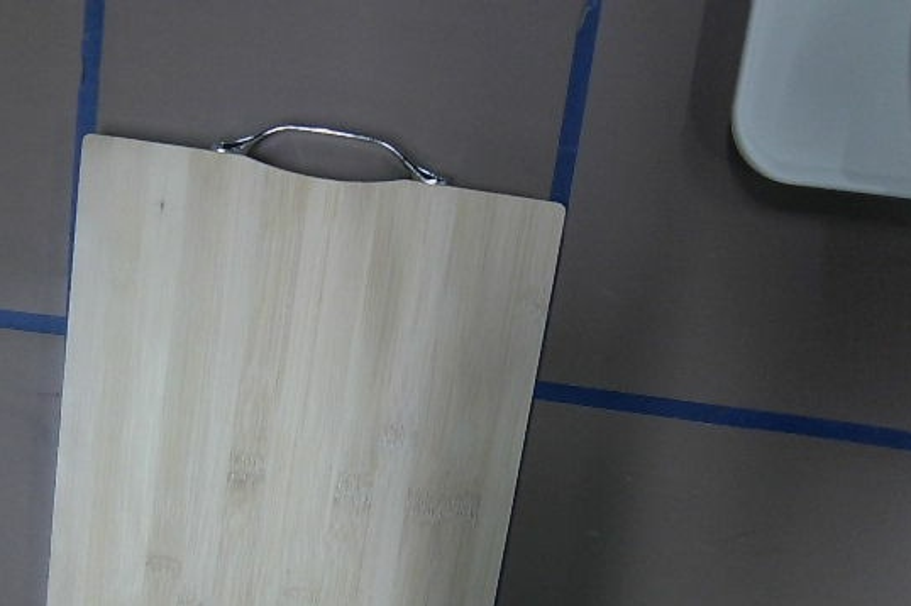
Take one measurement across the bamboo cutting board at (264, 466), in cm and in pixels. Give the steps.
Actual span ≈ 24.0 cm
Opposite edges: (60, 436), (512, 504)
Apparent span = √((512 − 60)² + (504 − 436)²) = 457 px
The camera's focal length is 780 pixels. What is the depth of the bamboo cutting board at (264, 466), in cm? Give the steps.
Distance = focal length × actual span ÷ apparent span = 780 × 24.0 ÷ 457 = 41.0 cm
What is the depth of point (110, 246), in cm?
39.2
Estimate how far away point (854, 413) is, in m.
0.400
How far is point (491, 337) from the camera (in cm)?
39.4
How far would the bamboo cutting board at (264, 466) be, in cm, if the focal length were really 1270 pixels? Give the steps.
Distance = focal length × actual span ÷ apparent span = 1270 × 24.0 ÷ 457 = 66.7 cm
